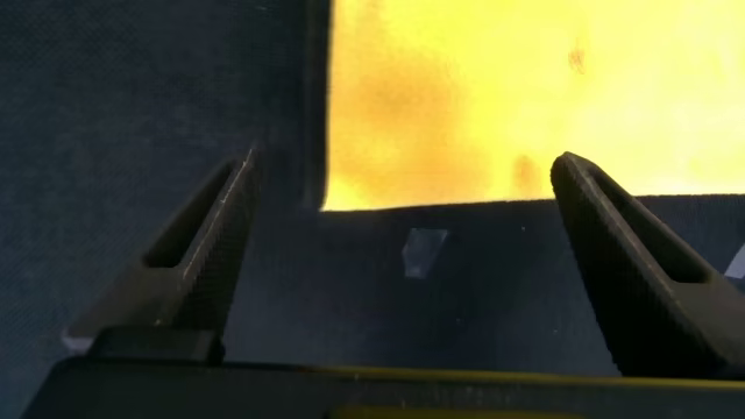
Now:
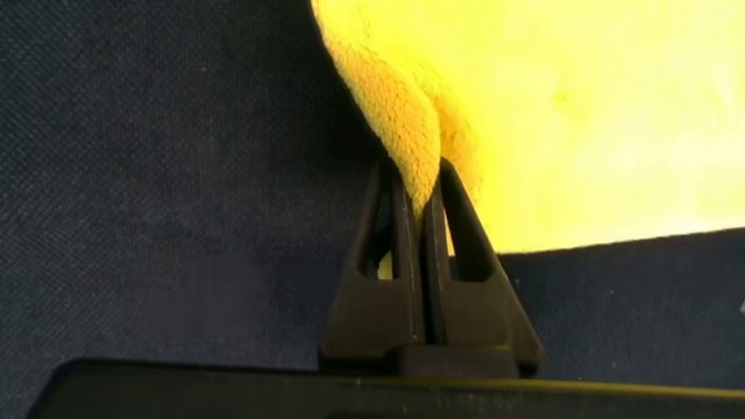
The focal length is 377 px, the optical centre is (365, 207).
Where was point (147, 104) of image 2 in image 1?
[213, 36]
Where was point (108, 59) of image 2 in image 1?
out of view
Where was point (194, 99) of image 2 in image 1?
[254, 35]
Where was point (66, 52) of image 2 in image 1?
out of view
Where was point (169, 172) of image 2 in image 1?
[227, 100]
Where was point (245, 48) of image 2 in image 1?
out of view
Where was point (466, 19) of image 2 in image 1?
out of view
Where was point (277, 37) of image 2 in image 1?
out of view
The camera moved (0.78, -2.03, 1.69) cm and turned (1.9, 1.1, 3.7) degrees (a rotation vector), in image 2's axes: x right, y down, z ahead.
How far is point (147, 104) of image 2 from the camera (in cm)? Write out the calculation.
Match in image 1: (213, 36)
Lens distortion: small
With the camera's turn undone = (213, 36) rotated by (-1.9, -1.1, -3.7) degrees = (196, 60)
Shift in x = 196 - 147 = 49 px
Pixels from centre = 196 - 365 = -169 px
Depth = (focal length * move right - pixels from centre * move ahead) / shift = (377 * 0.78 - (-169) * 1.69) / 49 = (294.06 - (-285.61)) / 49 = 579.67 / 49 = 11.8 cm
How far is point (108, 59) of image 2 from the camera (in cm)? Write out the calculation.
Match in image 1: out of view, so can't triangulate
Depth by eye: about 11.0 cm
